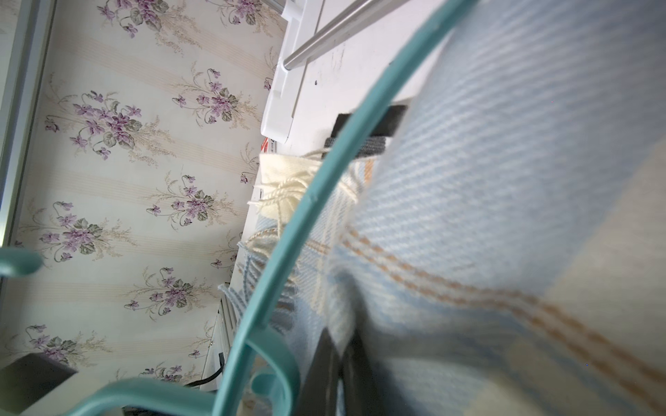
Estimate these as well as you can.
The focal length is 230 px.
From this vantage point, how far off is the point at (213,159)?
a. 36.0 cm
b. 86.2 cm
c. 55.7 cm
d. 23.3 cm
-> c
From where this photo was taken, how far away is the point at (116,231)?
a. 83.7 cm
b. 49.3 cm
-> b
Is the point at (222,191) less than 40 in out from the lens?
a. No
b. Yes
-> b
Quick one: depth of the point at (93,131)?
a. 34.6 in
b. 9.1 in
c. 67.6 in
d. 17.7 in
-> d
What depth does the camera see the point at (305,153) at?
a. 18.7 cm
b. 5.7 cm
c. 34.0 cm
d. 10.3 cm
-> c
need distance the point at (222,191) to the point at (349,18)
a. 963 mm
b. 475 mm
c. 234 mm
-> b
